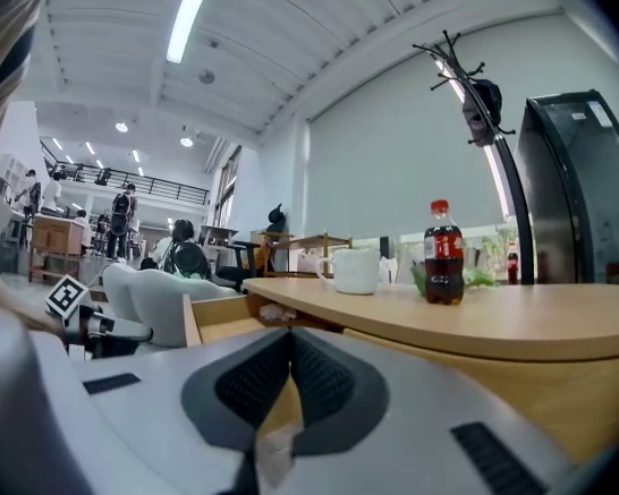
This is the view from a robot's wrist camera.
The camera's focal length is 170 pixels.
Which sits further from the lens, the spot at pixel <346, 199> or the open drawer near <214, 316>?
spot at pixel <346, 199>
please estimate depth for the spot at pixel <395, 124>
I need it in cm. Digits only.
126.8
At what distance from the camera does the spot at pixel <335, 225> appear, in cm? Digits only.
169.4
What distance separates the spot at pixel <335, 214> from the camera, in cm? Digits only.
171.1
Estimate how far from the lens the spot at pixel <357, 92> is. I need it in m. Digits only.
1.602
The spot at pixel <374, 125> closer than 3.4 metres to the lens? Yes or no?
yes
